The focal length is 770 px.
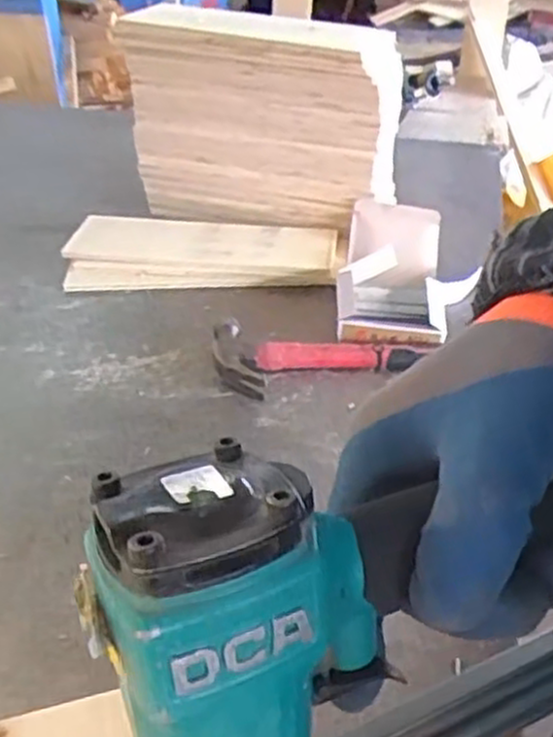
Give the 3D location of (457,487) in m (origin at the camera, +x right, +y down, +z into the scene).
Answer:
(0.055, 0.036, 0.231)

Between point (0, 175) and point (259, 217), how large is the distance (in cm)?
42.8

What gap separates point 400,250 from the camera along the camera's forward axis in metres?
1.017

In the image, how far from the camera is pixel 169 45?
1062 millimetres

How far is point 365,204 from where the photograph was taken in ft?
3.472

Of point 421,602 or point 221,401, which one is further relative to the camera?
point 221,401

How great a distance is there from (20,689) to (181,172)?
77.9 centimetres

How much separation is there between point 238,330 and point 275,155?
320 millimetres

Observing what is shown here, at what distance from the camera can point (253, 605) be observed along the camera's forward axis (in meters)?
0.193

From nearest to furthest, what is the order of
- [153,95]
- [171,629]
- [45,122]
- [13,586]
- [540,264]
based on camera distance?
[171,629] < [540,264] < [13,586] < [153,95] < [45,122]

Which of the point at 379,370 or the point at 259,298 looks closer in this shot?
the point at 379,370

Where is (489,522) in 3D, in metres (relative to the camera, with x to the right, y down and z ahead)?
(0.062, 0.045, 0.220)

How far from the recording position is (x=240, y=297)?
994mm

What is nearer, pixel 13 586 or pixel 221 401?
pixel 13 586

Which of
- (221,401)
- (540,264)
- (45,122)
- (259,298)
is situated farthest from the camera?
(45,122)

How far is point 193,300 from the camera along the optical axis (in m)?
0.991

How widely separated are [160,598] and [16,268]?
943 mm

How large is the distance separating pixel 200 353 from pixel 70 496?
0.246 meters

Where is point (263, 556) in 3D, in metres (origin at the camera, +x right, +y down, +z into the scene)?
(-0.003, 0.048, 0.193)

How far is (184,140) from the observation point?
1.112 m

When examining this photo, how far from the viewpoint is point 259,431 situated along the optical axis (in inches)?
30.77

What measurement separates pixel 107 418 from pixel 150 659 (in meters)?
0.622

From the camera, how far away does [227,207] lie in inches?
44.62
